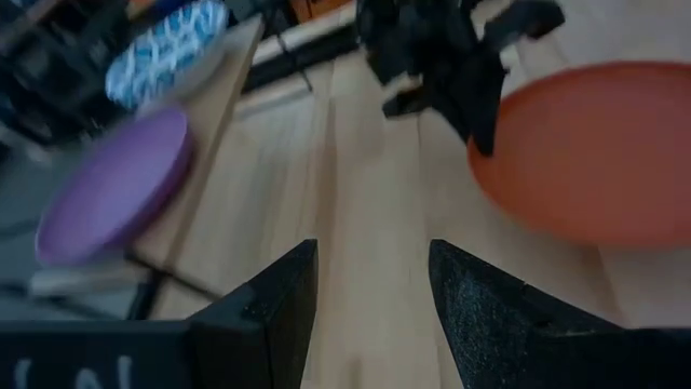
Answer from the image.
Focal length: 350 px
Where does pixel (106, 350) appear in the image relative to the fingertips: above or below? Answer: below
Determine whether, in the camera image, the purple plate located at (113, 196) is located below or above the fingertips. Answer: above
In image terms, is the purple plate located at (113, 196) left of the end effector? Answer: yes
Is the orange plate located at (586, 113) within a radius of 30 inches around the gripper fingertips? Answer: yes
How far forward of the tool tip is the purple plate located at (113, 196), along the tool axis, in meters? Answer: about 0.263 meters
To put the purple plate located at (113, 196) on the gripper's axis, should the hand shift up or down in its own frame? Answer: down
